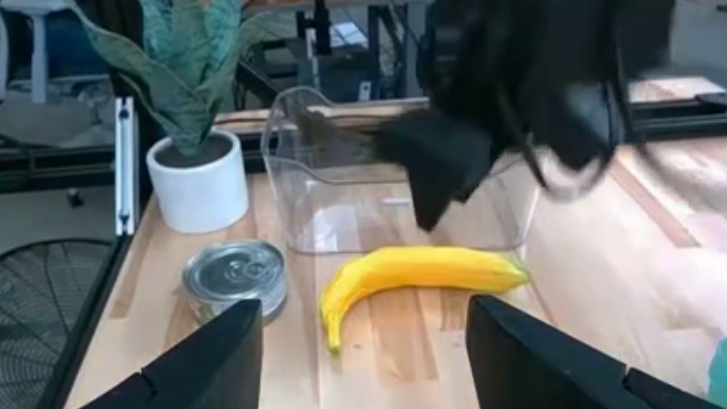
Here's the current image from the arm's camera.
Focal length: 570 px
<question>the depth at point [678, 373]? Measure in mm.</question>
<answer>409</answer>
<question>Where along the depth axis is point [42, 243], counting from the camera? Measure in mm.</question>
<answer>1003</answer>
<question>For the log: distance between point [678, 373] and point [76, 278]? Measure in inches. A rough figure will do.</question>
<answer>39</answer>
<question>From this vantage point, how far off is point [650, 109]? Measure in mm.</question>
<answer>741</answer>
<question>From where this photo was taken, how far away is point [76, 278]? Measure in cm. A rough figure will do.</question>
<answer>105</answer>
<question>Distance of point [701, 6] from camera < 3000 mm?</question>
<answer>no</answer>
